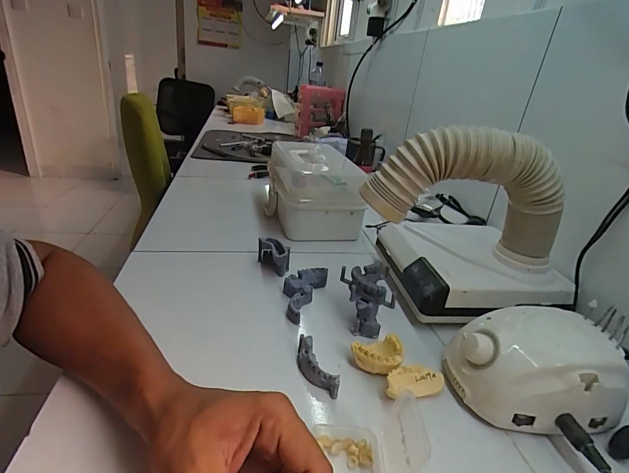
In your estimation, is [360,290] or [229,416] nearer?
[229,416]

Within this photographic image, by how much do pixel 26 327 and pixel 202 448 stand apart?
0.243m

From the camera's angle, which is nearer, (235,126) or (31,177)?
(235,126)

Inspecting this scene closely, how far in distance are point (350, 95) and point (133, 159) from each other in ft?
2.626

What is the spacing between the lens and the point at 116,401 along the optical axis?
0.900 ft

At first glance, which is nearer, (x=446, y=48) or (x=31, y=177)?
(x=446, y=48)

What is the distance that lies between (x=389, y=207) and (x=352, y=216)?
230 millimetres

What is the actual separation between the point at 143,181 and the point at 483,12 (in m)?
0.914

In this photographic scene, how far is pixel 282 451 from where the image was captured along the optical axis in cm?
21.6

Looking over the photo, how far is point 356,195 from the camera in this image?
2.053 ft

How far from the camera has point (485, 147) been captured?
0.374 m

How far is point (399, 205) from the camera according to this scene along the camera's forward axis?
400 millimetres

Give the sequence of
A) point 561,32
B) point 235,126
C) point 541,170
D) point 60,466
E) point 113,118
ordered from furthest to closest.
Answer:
point 113,118 > point 235,126 > point 561,32 > point 541,170 > point 60,466

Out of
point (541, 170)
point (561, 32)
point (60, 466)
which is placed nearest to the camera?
point (60, 466)

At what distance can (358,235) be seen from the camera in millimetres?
660

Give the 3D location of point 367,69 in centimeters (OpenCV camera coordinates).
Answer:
(17.8, -56.1, 118.9)

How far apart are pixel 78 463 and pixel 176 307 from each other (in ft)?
1.036

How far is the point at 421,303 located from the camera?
434mm

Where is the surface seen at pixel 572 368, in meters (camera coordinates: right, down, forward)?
(0.226, 0.115, 0.309)

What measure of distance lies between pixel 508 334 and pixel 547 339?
3.4 centimetres

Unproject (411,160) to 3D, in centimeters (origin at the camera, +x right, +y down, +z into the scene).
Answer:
(10.5, -8.2, 38.3)

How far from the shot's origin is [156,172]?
979mm

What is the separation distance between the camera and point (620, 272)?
457 millimetres
